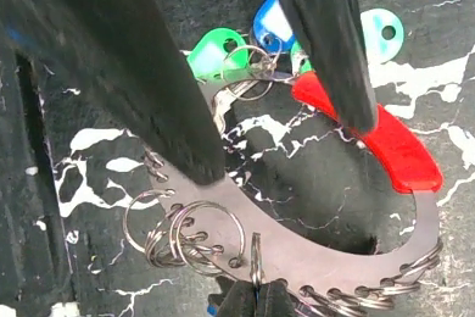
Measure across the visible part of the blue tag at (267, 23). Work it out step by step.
Actual span ≈ 2.0 cm
Edge pixels: (261, 7), (280, 52)
Apparent span = √((280 - 261)² + (52 - 7)²) = 49 px
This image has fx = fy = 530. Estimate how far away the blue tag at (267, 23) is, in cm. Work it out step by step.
Depth = focal length × actual span / apparent span = 530 × 2.0 / 49 = 21.6 cm
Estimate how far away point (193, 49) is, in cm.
23.4
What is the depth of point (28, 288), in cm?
25.9
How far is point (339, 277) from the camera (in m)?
0.155
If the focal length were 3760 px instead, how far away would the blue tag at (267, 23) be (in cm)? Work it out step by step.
Depth = focal length × actual span / apparent span = 3760 × 2.0 / 49 = 153.5 cm
